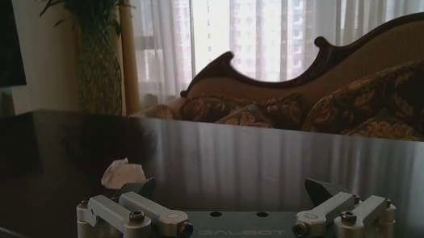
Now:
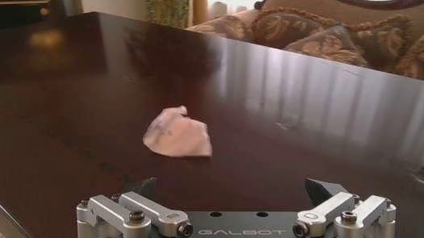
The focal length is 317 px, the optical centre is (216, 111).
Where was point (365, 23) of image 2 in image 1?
[271, 100]
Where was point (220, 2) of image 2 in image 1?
[151, 94]
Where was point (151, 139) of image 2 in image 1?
[106, 180]
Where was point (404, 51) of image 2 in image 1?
[303, 118]
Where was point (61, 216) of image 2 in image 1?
[52, 225]
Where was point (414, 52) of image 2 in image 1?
[310, 118]
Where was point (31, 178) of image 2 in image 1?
[25, 212]
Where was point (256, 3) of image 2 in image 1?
[182, 92]
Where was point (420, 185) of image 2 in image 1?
[271, 182]
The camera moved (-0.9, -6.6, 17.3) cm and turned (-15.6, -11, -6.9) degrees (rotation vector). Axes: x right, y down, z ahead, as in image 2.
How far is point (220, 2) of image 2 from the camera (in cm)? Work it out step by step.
In image 1: (151, 94)
Lens distortion: small
Corrected for the turn = (151, 94) rotated by (15.6, 11, 6.9) degrees = (219, 1)
Shift in x = 219 - 220 = -1 px, too small to triangulate
Estimated depth: about 272.0 cm
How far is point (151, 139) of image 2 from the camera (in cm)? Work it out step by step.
In image 1: (106, 180)
Lens distortion: small
Corrected for the turn = (106, 180) rotated by (15.6, 11, 6.9) degrees = (170, 82)
Shift in y = 82 - 139 = -57 px
Pixels from centre = 82 - 111 = -29 px
Depth = (focal length * move down - pixels from centre * move ahead) / shift = (317 * (-6.6) - (-29) * 17.3) / (-57) = (-2092.2 - (-501.7)) / (-57) = -1590.5 / (-57) = 27.9 cm
